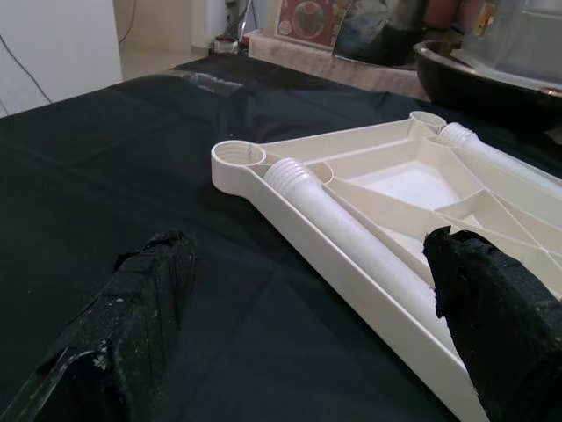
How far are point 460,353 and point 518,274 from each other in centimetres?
2.4

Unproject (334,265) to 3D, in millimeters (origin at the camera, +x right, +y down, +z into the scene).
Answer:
(40, 42, 268)

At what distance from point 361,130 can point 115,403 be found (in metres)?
0.43

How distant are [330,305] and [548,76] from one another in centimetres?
57.4

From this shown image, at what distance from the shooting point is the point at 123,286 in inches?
2.79

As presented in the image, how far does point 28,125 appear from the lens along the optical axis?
0.41 meters

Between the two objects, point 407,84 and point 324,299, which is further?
point 407,84

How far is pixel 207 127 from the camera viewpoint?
1.545 feet

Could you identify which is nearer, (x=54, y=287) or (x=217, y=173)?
(x=54, y=287)

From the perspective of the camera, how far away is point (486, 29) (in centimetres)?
65.3

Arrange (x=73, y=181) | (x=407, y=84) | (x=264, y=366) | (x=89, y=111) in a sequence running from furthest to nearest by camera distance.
(x=407, y=84) → (x=89, y=111) → (x=73, y=181) → (x=264, y=366)

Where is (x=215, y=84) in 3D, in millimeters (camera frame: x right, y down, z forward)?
(-112, -211, 607)

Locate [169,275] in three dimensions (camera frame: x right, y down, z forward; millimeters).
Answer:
(-26, 16, 83)

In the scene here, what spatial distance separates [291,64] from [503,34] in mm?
530

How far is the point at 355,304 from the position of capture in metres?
0.26

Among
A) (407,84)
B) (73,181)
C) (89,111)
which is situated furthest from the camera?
(407,84)

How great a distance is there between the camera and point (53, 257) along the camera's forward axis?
0.26 meters

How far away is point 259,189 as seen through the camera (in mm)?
327

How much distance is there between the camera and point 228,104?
546mm

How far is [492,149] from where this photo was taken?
461mm

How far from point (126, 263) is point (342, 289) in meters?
0.21

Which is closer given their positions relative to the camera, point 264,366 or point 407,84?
point 264,366

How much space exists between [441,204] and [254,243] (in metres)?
0.21
